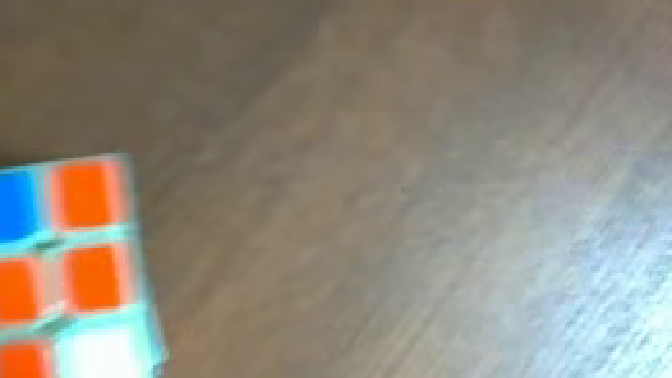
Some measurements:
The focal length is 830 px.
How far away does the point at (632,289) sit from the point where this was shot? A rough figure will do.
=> Around 27 centimetres.
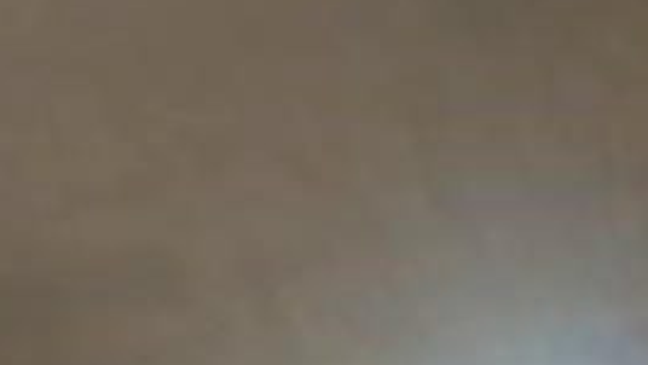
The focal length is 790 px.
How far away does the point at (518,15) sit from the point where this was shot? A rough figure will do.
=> Around 31 centimetres.
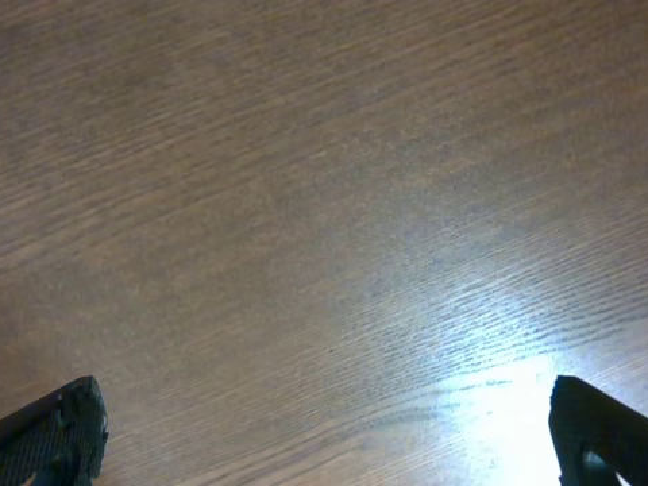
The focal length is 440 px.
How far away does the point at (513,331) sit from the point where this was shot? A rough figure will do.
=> Around 26 centimetres.
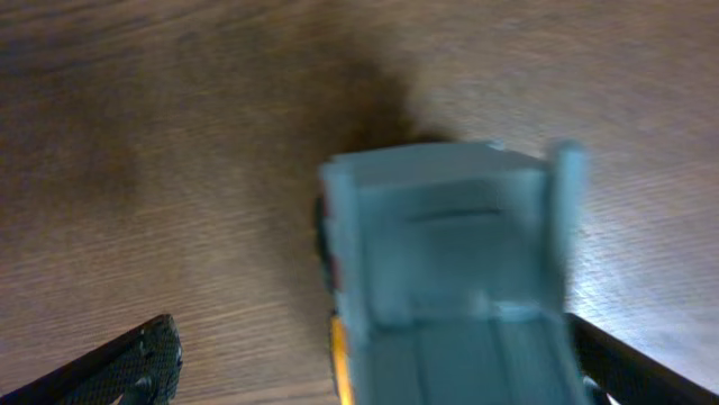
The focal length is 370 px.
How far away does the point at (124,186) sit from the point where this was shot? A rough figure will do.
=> Around 13 centimetres.
